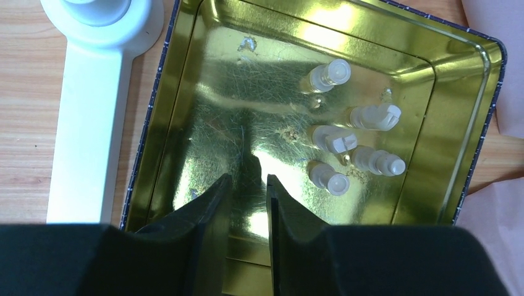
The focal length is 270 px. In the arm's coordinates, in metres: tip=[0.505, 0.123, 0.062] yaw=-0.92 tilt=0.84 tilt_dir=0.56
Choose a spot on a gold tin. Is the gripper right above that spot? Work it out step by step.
Gold tin: at (233, 116)
Spot straight below the gripper: (246, 173)
Error right in the image ≈ -0.009 m
Error up in the image ≈ 0.038 m
Image right, in the arm's axes = (cos(yaw), sin(yaw)) = (cos(-0.92), sin(-0.92)) = (0.606, -0.796)
Image up, in the arm's axes = (-sin(yaw), cos(yaw)) = (0.796, 0.606)
Move = error right × image right + error up × image up = -0.009 × (0.606, -0.796) + 0.038 × (0.796, 0.606) = (0.025, 0.030) m
Target = tip + move = (0.505, 0.123) + (0.025, 0.030) = (0.530, 0.153) m
Length of the move = √(0.025² + 0.030²) = 0.039 m
Lined up (within 0.02 m)? 0.039 ≥ 0.02, so no
